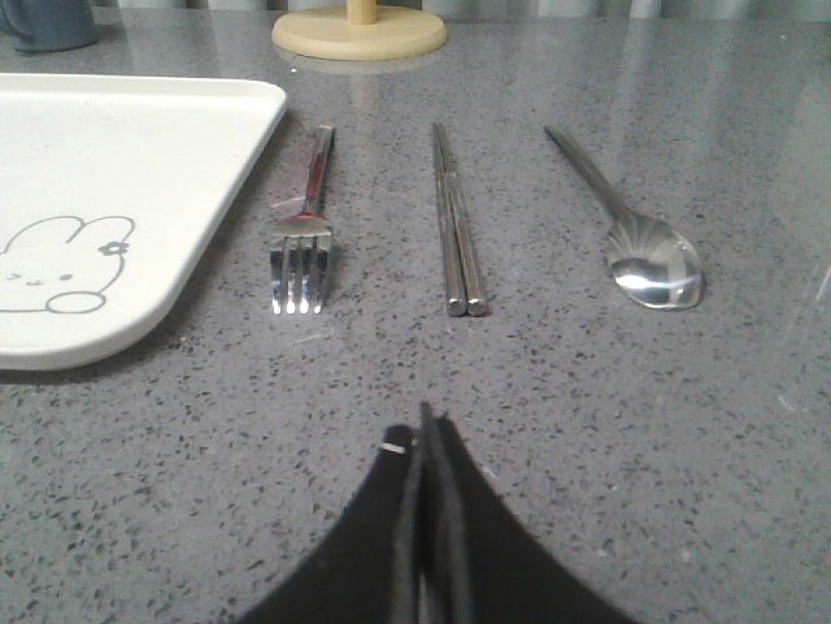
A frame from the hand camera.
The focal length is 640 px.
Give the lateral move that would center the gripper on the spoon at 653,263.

Right 9 centimeters

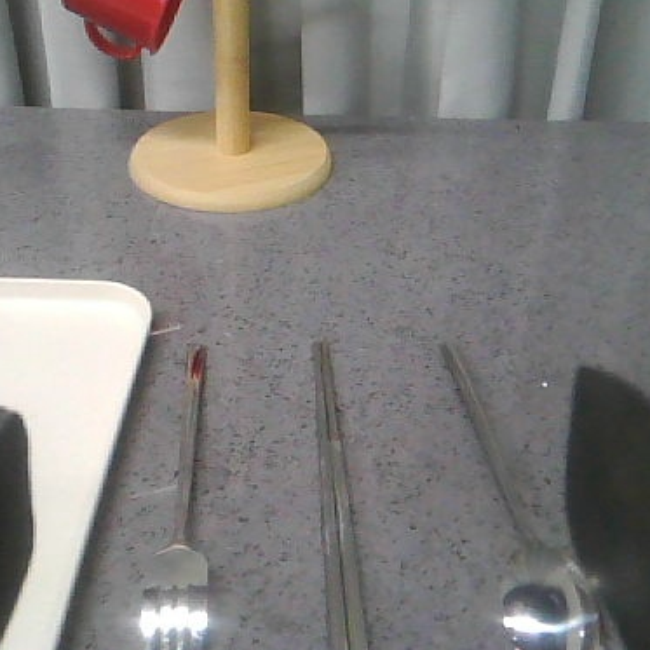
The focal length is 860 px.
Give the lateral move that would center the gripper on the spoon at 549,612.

Right 9 centimeters

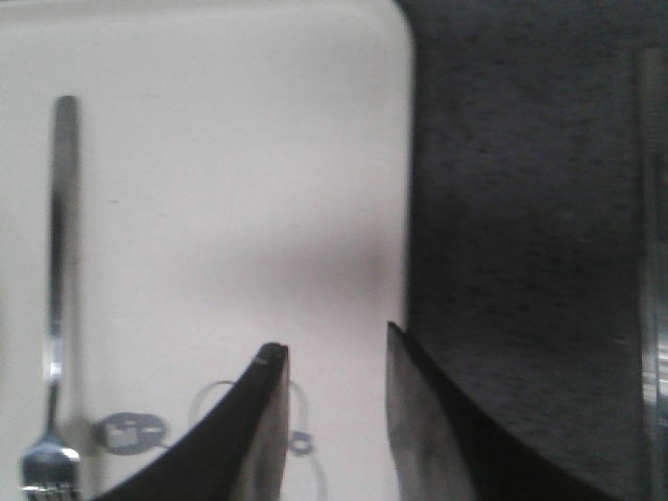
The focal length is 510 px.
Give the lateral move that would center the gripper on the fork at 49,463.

Left 11 centimeters

